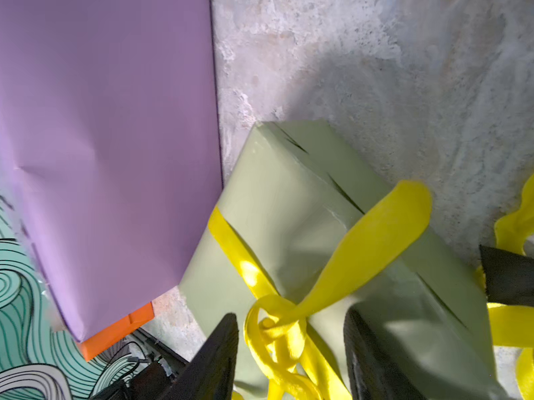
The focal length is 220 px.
How far away from the fingertips is the yellow ribbon @ (281,345) (millimetres)?
Answer: 19mm.
